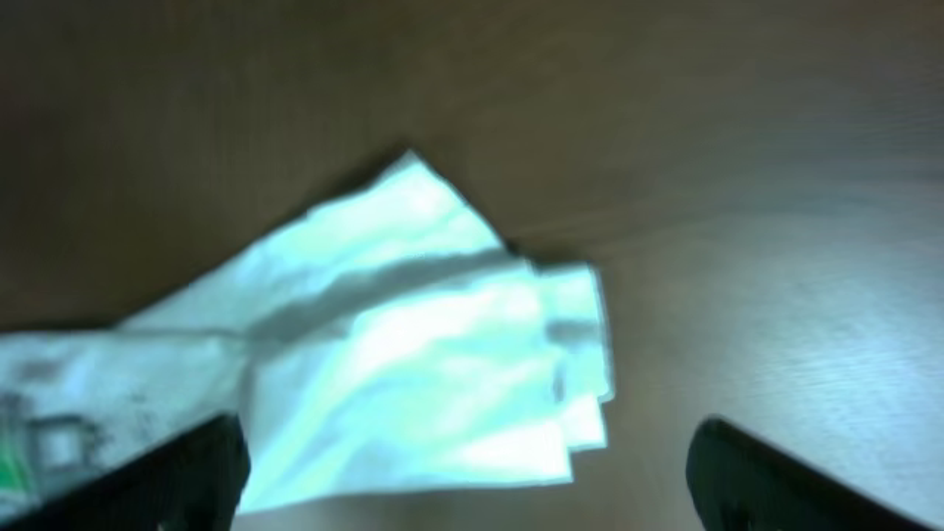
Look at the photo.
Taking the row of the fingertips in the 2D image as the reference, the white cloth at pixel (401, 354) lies above it.
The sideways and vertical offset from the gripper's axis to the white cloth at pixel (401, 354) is 3.7 centimeters left and 8.5 centimeters down.
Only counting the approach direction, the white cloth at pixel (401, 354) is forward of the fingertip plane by 14.9 centimeters.
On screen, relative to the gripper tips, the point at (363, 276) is higher.
